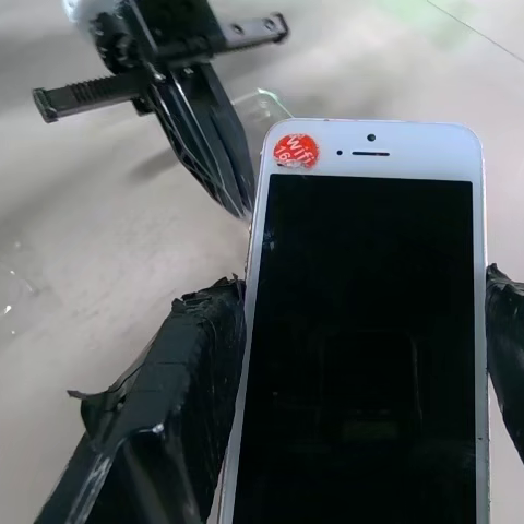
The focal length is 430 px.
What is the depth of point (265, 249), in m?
0.10
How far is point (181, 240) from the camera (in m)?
0.21
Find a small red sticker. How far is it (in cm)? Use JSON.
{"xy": [294, 152], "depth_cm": 10.6}
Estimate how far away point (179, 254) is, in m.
0.21
